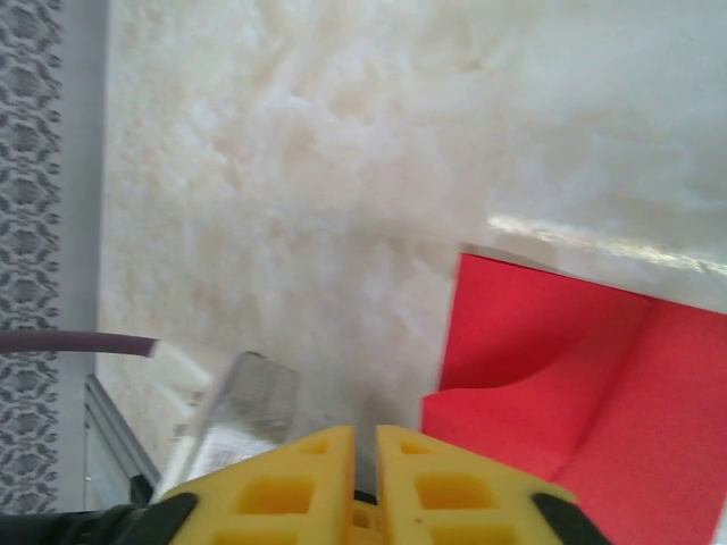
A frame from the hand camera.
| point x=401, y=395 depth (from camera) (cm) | 20 |
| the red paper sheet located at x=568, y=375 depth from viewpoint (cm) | 15 |
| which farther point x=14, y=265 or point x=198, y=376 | point x=14, y=265 |
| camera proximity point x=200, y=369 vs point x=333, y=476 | point x=333, y=476 |
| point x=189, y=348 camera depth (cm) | 16 |
